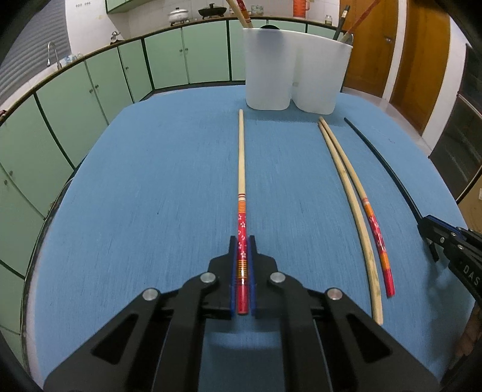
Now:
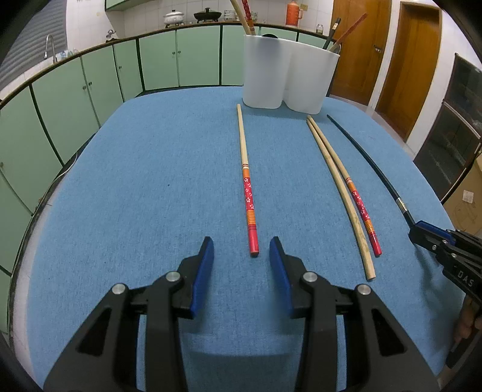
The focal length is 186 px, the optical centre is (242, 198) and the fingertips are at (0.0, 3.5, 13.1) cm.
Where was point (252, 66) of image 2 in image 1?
[253, 63]
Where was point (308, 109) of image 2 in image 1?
[319, 109]
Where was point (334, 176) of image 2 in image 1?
[345, 187]
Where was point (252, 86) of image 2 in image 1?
[255, 85]
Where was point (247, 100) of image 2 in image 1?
[250, 101]
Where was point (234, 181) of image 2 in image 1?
[231, 198]
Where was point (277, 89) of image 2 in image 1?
[283, 87]
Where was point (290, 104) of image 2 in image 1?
[299, 103]
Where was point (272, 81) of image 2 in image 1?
[277, 79]
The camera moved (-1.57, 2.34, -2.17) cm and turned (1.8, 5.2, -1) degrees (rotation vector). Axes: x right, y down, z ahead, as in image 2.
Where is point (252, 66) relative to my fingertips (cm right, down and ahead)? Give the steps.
Same point in image 1: (253, 63)
Lens distortion: noticeable, but triangulation still works here
Corrected for the turn = (253, 63) rotated by (-1.8, -5.2, 1) degrees = (238, 72)
Shift in x = 238 - 252 = -14 px
Pixels from centre = 238 - 242 = -4 px
Depth = (focal length × move right - pixels from centre × move ahead) / shift = (186 × (-1.57) - (-4) × (-2.17)) / (-14) = (-292.02 - 8.68) / (-14) = -300.7 / (-14) = 21.5 cm
Right of the camera ≈ 1.4 cm
Down from the camera ≈ -18.7 cm
From the fingertips = (right, down, depth) - fingertips = (1.4, -18.7, 21.5) - (0.0, 3.5, 13.1) = (1.4, -22.2, 8.4) cm
Would the fingertips close on that exact spot? no
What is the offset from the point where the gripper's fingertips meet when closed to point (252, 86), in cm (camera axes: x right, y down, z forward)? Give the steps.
Same point in image 1: (255, 85)
Lens distortion: noticeable, but triangulation still works here
Corrected for the turn = (255, 85) rotated by (-1.8, -5.2, 1) degrees = (240, 93)
Shift in x = 240 - 252 = -12 px
Pixels from centre = 240 - 242 = -2 px
Depth = (focal length × move right - pixels from centre × move ahead) / shift = (186 × (-1.57) - (-2) × (-2.17)) / (-12) = (-292.02 - 4.34) / (-12) = -296.36 / (-12) = 24.7 cm
Right of the camera ≈ 1.6 cm
Down from the camera ≈ -17.2 cm
From the fingertips = (right, down, depth) - fingertips = (1.6, -17.2, 24.7) - (0.0, 3.5, 13.1) = (1.6, -20.7, 11.6) cm
Would the fingertips close on that exact spot? no
